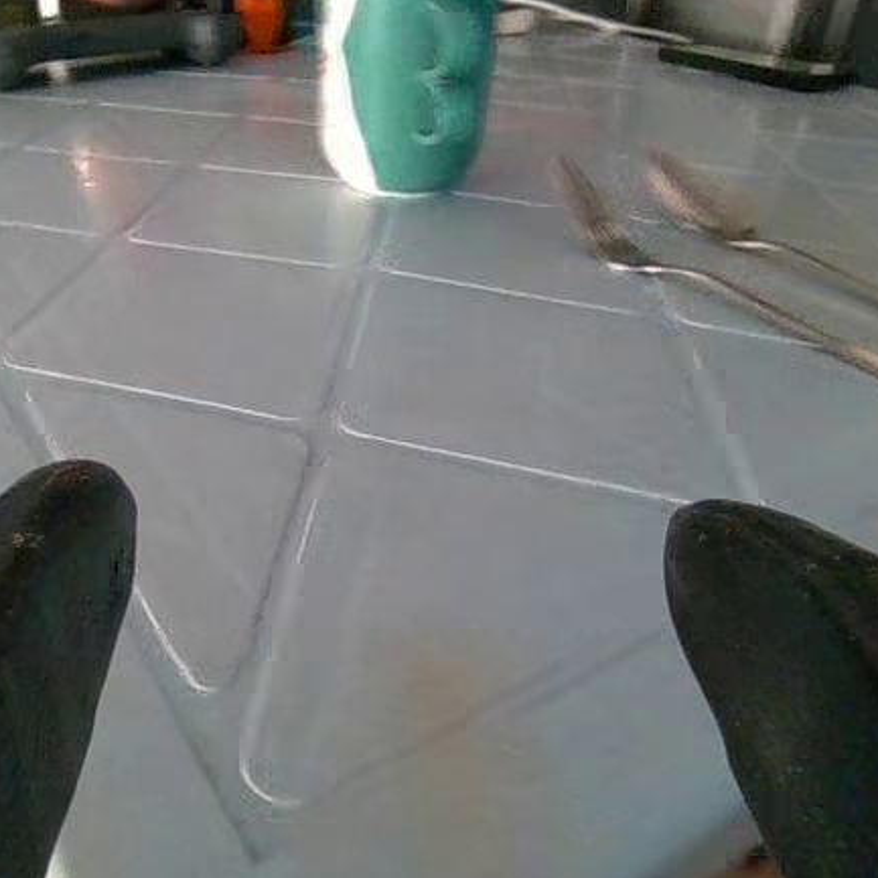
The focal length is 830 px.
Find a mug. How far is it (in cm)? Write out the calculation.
Location: (406, 82)
Edge pixels: (319, 88), (487, 88)
Size in the image = 487 - 319 = 168 px
Actual size ~ 7.4 cm
Depth = focal length * actual size / size in the image = 830 * 7.4 / 168 = 36.6 cm
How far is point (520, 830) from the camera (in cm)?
12.8
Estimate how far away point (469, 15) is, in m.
0.323
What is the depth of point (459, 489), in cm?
20.0
